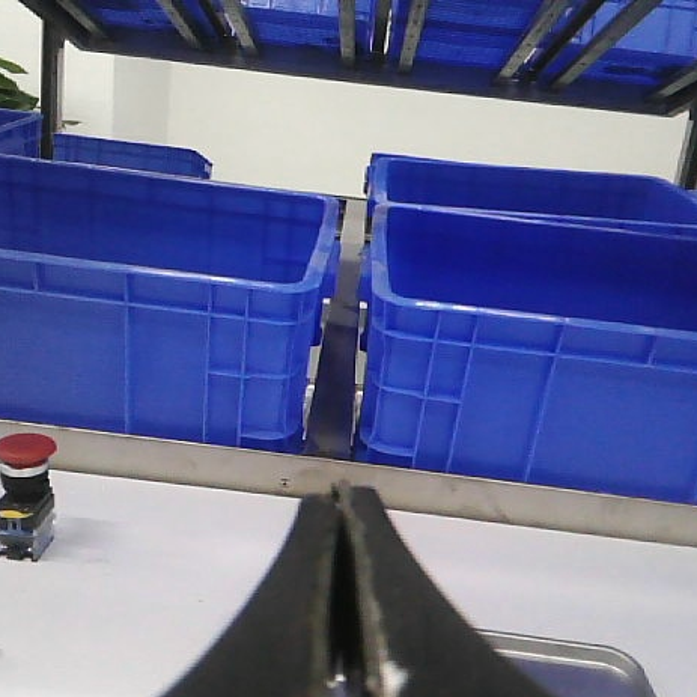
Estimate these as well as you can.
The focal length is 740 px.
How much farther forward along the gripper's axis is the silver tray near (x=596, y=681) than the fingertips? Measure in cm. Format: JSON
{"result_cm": 23.7}
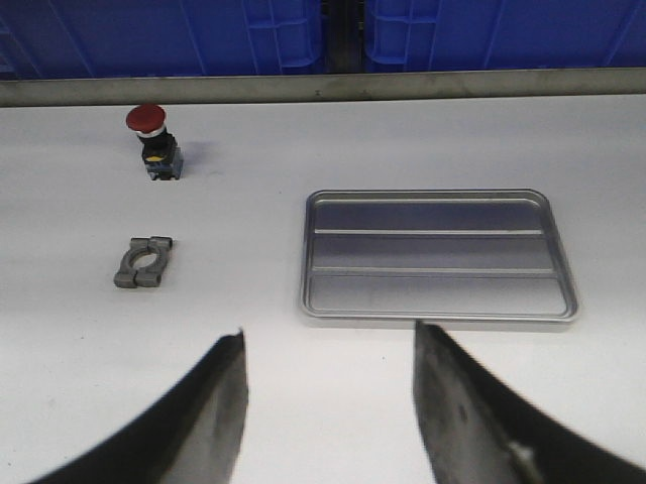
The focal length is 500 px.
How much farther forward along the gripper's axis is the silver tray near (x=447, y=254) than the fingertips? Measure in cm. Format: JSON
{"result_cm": 32.5}
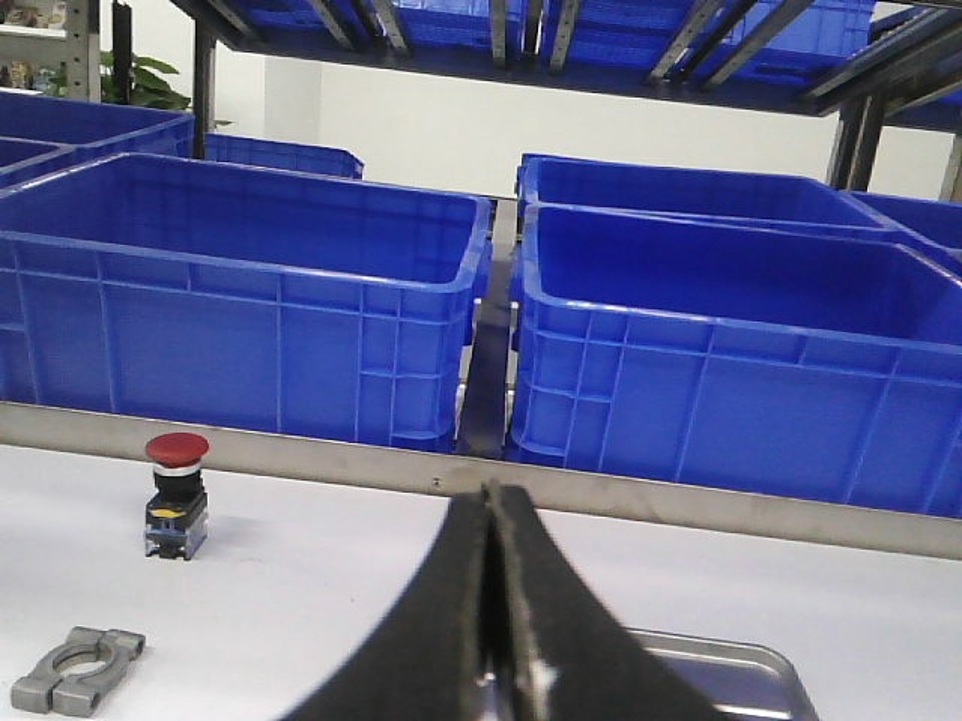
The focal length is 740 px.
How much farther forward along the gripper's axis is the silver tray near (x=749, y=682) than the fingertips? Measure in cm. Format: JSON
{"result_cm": 23.6}
